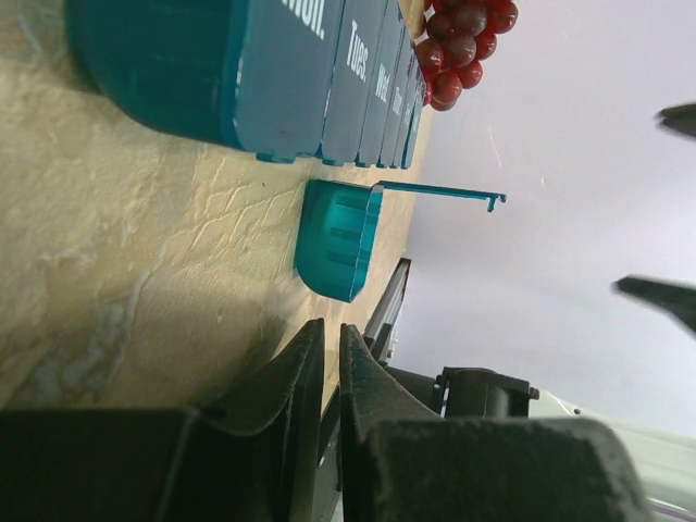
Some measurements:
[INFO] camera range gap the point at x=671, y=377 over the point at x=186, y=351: 55 cm
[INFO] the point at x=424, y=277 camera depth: 69 cm
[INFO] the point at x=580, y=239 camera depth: 61 cm
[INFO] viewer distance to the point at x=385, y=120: 12 cm
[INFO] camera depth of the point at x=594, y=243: 61 cm
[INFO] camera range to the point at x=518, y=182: 61 cm
